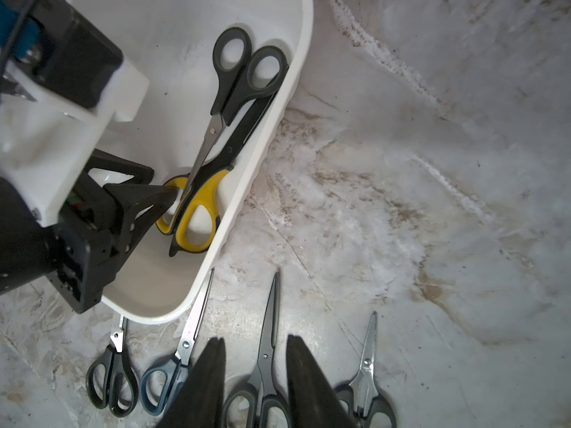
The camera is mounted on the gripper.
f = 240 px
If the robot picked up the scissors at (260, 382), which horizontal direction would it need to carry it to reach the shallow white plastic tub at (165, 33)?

left

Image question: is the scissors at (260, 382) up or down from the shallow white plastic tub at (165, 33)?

down

